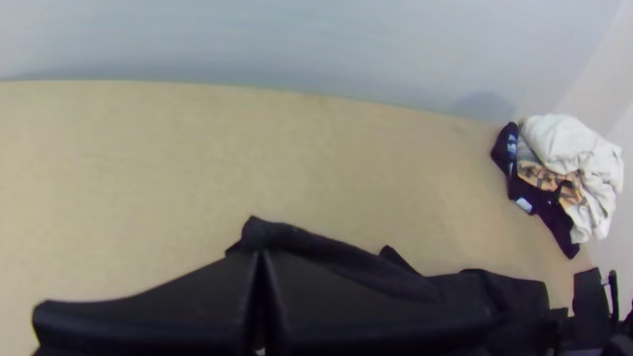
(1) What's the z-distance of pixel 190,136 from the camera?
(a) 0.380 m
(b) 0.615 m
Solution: a
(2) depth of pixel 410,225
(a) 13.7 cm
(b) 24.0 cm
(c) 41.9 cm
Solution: c
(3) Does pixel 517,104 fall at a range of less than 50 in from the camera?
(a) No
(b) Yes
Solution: b
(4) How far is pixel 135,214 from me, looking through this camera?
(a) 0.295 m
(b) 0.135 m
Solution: a
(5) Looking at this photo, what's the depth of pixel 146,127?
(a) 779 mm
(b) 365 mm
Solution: b
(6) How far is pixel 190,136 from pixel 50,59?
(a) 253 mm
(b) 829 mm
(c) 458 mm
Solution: a
